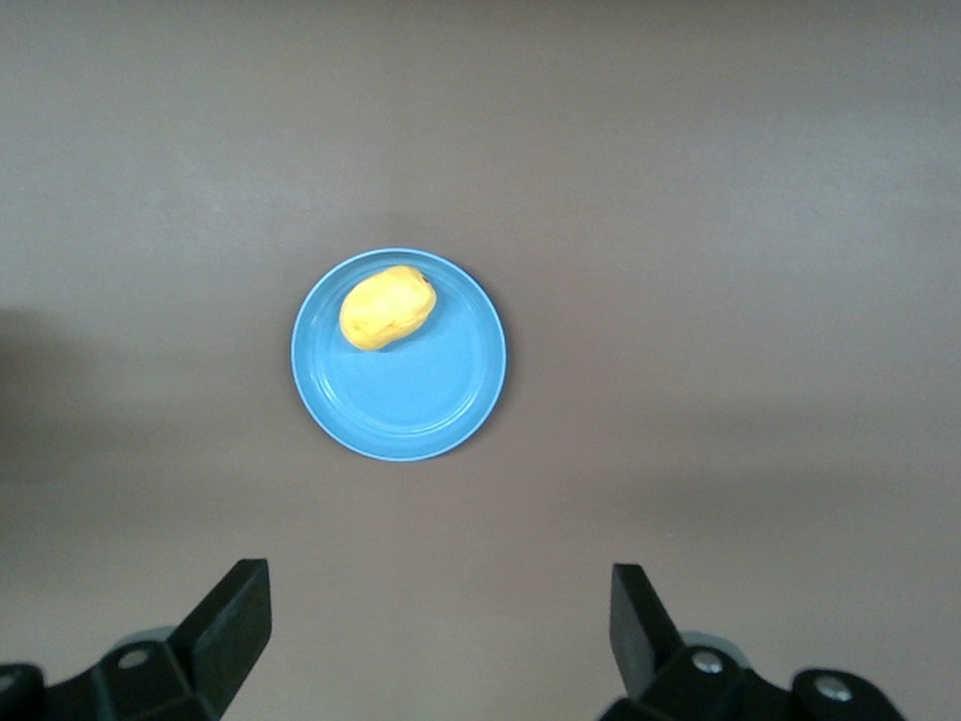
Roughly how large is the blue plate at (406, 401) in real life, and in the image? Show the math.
Real size ~ 20.0 cm
Opposite edges: (292, 354), (505, 354)
Size in pixels = 505 - 292 = 213 px
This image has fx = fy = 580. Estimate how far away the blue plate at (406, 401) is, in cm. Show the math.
Distance from the camera = focal length * real size / size in pixels = 580 * 20.0 / 213 = 54.5 cm
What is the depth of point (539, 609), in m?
0.588
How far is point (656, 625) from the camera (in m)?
0.117
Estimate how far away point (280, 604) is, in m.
0.594
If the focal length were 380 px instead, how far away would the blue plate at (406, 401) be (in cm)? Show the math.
Distance from the camera = focal length * real size / size in pixels = 380 * 20.0 / 213 = 35.7 cm
